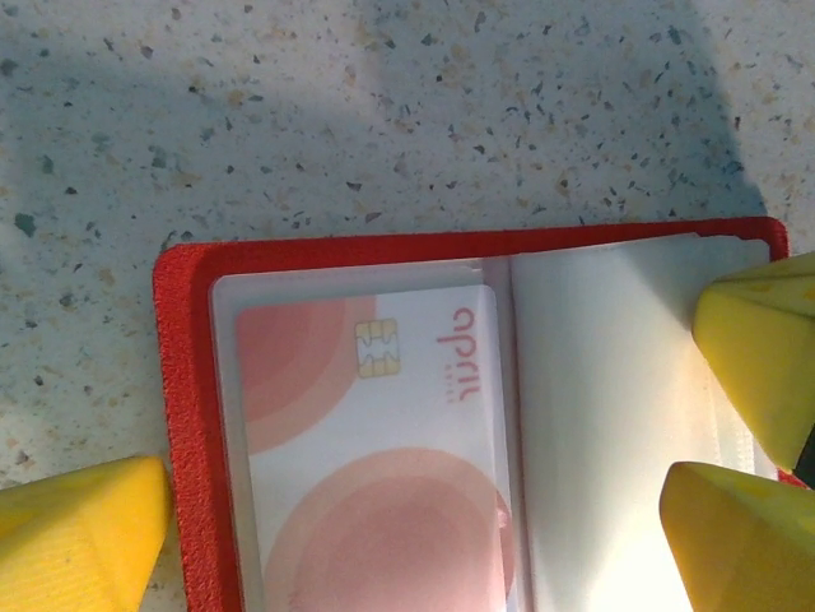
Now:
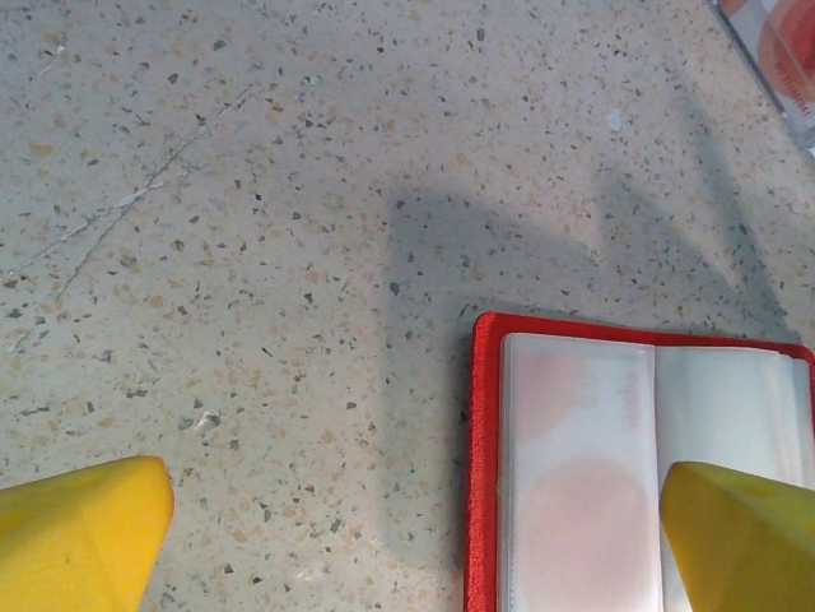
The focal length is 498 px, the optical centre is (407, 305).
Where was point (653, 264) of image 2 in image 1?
[515, 116]
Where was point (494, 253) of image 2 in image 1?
[213, 134]
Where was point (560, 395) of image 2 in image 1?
[331, 367]
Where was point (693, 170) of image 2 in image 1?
out of view
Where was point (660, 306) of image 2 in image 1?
[528, 185]
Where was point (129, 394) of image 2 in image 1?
out of view
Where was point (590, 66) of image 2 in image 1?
out of view
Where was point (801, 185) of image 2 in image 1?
out of view
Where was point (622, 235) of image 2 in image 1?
[455, 71]
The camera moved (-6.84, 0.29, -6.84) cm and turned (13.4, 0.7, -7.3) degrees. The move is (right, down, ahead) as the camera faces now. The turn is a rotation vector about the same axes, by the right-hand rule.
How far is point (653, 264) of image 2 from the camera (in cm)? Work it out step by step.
Same point in image 1: (515, 116)
Lens distortion: small
With the camera's turn undone = (515, 116) rotated by (-13.4, -0.7, 7.3) degrees = (518, 254)
Shift in x = 518 − 653 = -135 px
Pixels from centre = 518 − 407 = 111 px
Depth = (focal length × move right − pixels from centre × move ahead) / shift = (498 × (-6.84) − 111 × (-6.84)) / (-135) = (-3406.32 − (-759.24)) / (-135) = -2647.08 / (-135) = 19.6 cm
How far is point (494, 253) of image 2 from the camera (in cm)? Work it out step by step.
Same point in image 1: (213, 134)
Lens distortion: small
With the camera's turn undone = (213, 134) rotated by (-13.4, -0.7, 7.3) degrees = (232, 234)
Shift in x = 232 − 494 = -262 px
Pixels from centre = 232 − 407 = -175 px
Depth = (focal length × move right − pixels from centre × move ahead) / shift = (498 × (-6.84) − (-175) × (-6.84)) / (-262) = (-3406.32 − 1197) / (-262) = -4603.32 / (-262) = 17.6 cm
